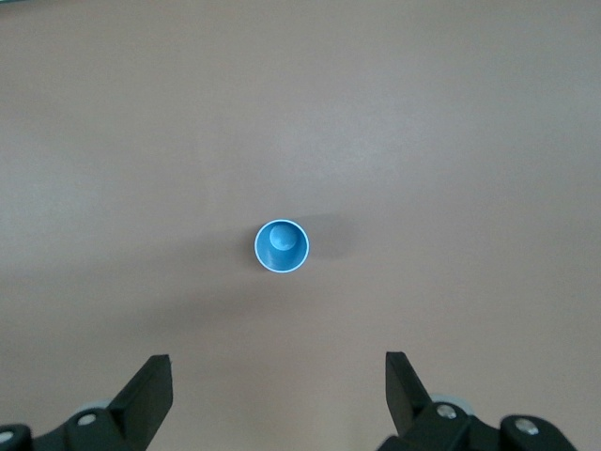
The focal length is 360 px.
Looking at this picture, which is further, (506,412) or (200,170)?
(506,412)

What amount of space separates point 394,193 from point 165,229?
0.40 m

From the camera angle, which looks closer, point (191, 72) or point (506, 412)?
point (191, 72)

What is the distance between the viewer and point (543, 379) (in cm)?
65.9

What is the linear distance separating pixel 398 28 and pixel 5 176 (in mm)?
697

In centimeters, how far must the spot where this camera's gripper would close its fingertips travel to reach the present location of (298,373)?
53.2

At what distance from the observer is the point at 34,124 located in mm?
597

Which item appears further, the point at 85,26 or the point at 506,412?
the point at 506,412

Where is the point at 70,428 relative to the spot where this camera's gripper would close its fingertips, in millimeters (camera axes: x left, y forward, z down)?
(54, -63, -3)

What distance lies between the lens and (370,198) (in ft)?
2.04

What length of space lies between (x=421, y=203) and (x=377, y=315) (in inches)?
8.26

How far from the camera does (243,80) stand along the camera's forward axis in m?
0.59

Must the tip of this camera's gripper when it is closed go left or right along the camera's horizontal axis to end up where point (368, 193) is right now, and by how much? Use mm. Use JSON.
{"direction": "right", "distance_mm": 123}

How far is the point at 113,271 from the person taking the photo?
0.63 metres

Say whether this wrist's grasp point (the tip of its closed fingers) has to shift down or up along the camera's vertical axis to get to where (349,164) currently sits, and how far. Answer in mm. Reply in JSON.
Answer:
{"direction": "up", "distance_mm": 164}

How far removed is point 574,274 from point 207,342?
661 mm

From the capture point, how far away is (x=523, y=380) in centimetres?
65.8

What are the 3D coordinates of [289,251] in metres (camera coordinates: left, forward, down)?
(0.023, 0.622, 0.042)

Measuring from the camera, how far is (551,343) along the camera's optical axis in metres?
0.65

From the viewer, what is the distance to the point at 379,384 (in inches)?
25.92

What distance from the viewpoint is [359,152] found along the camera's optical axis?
0.61 m

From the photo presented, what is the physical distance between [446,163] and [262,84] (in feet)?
1.09

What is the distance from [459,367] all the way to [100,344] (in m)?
0.65

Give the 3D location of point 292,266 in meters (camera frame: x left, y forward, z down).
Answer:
(0.017, 0.587, 0.063)

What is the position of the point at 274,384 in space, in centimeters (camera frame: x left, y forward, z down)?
(5.1, 65.8, 28.7)
